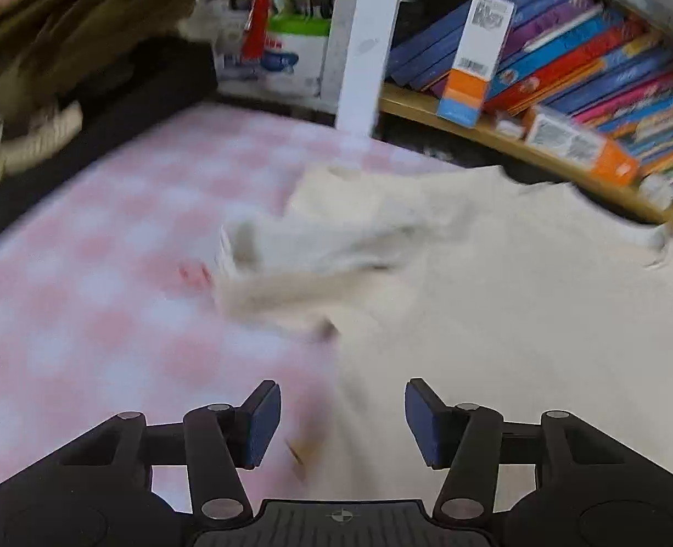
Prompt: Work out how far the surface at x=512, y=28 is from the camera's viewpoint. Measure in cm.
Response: 37.4 cm

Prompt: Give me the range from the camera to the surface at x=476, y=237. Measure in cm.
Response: 31.3 cm

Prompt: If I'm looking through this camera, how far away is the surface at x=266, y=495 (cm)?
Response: 14.9 cm

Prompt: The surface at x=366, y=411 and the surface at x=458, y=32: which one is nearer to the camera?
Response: the surface at x=366, y=411

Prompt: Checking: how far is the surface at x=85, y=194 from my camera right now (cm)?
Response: 28.2 cm

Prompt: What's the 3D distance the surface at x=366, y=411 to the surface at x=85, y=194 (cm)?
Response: 27.0 cm

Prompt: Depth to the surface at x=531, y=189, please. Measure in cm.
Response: 37.0 cm

